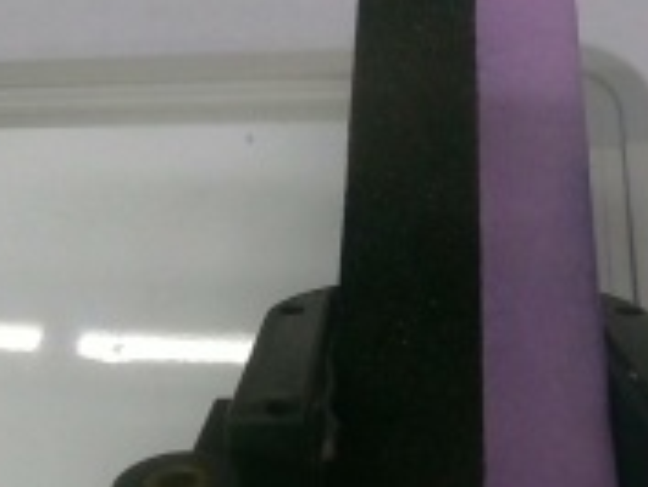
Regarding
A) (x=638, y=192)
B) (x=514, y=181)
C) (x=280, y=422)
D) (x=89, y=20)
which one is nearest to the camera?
(x=280, y=422)

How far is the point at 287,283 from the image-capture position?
0.15 metres

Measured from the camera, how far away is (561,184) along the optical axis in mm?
103

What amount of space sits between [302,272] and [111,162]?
5.0cm

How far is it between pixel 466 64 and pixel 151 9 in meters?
0.11

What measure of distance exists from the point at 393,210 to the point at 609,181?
6.6cm

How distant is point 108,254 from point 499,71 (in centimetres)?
8.5

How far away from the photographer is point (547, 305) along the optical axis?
3.60 inches

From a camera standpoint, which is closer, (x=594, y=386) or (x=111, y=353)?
(x=594, y=386)

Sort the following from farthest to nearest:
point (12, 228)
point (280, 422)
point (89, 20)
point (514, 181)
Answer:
1. point (89, 20)
2. point (12, 228)
3. point (514, 181)
4. point (280, 422)

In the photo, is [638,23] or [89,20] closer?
[638,23]

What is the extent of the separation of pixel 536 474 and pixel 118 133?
0.12 metres

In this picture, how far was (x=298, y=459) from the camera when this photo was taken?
0.07 meters

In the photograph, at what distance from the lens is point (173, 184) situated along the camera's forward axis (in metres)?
0.17

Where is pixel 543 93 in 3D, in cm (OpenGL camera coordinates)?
(3.1, 2.1, -11.4)

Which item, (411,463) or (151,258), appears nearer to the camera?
(411,463)

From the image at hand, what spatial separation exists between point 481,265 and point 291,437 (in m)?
0.03

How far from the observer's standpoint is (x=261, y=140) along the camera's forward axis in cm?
16.7

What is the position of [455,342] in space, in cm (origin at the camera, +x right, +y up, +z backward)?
(1.5, -1.1, -8.9)

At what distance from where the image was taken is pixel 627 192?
0.480 ft

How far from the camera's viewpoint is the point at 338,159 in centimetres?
16.2

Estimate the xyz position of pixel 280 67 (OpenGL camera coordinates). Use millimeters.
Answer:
(-9, 37, -176)

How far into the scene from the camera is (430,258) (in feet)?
0.31
